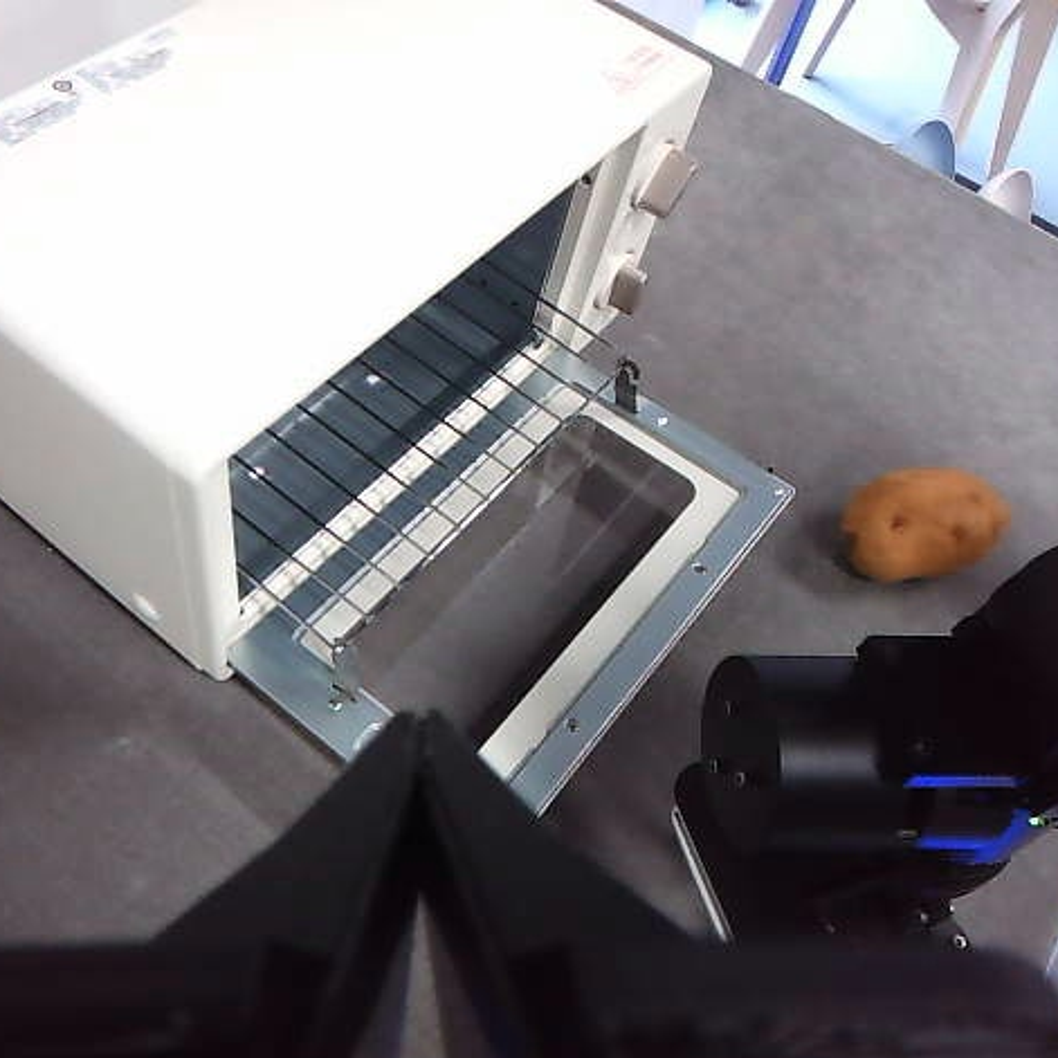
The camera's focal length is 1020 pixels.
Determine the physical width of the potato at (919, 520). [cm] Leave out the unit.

6.2

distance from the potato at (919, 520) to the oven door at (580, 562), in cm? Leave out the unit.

18.6

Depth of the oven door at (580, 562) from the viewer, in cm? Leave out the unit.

59.1

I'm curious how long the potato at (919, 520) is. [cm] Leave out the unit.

9.0

